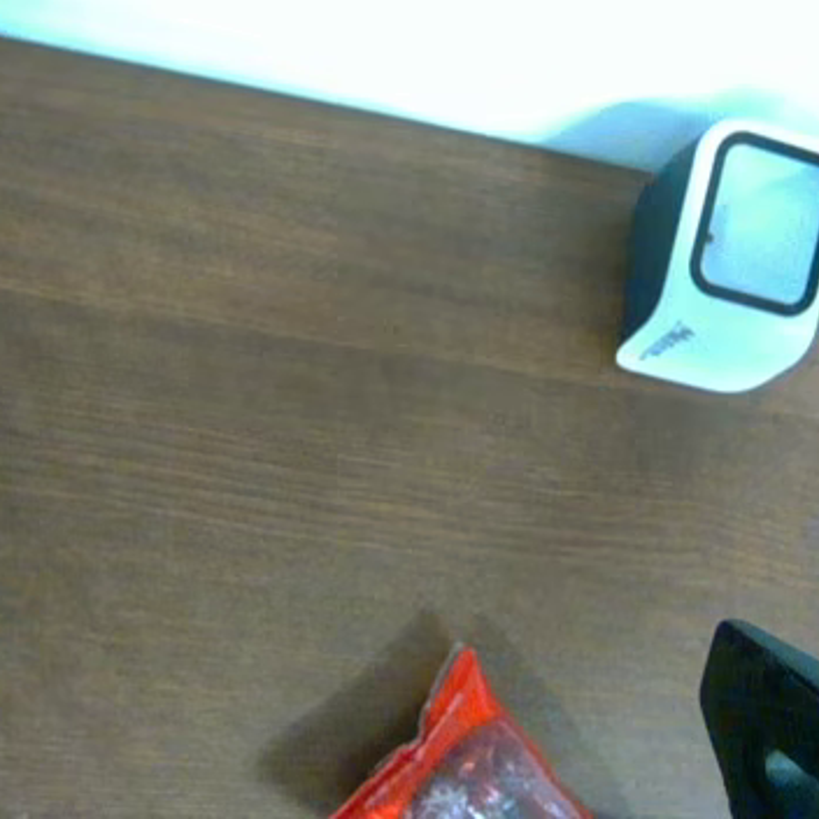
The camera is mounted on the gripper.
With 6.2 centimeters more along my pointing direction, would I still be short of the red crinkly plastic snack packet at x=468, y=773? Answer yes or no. yes
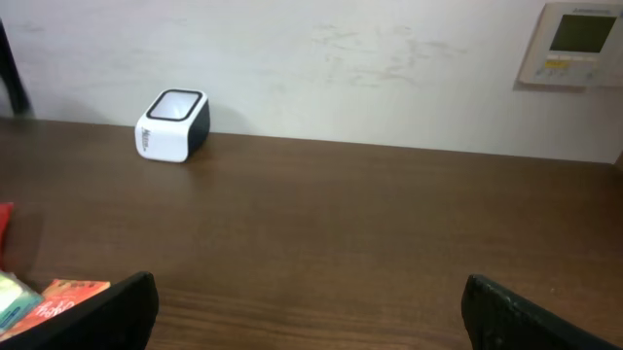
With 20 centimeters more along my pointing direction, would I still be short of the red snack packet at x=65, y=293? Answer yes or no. no
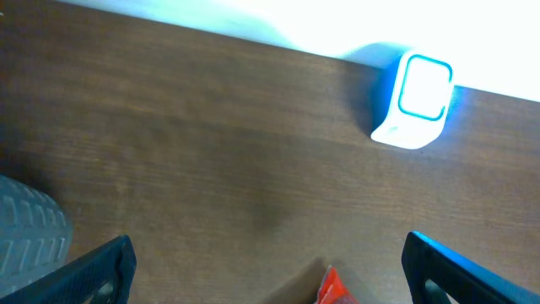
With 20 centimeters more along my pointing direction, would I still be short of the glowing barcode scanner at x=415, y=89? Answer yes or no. yes
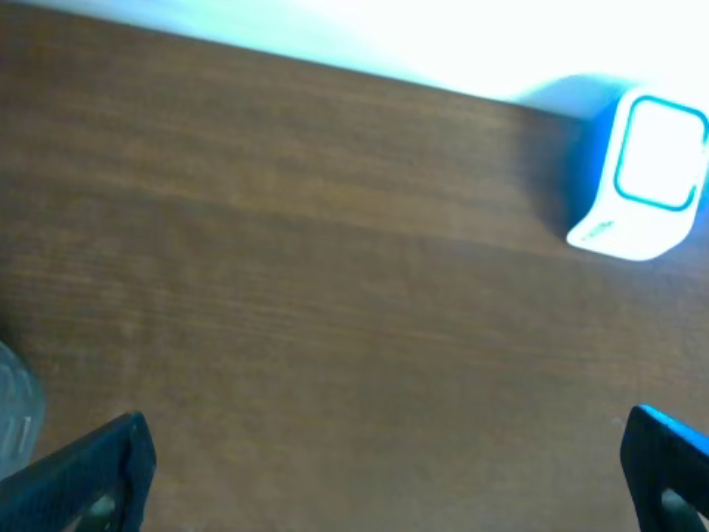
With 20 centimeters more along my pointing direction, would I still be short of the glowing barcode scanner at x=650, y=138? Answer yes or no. yes
